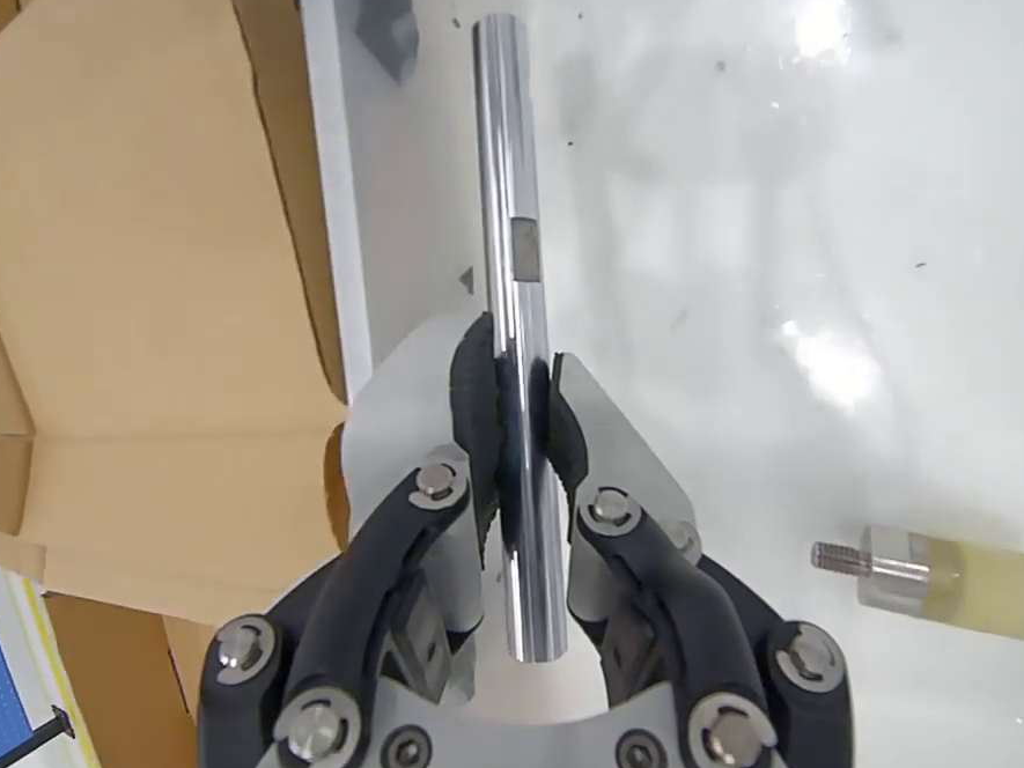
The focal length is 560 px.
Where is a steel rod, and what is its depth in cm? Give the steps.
Position in the image: (509, 149)
Edges: (500, 14), (539, 662)
Size in pixels = √((539 − 500)² + (662 − 14)²) = 649 px
Actual size ≈ 15.1 cm
Distance = focal length × actual size / size in pixels = 560 × 15.1 / 649 = 13.0 cm
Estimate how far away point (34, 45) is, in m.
0.24
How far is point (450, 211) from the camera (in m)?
0.17
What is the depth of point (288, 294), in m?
0.21
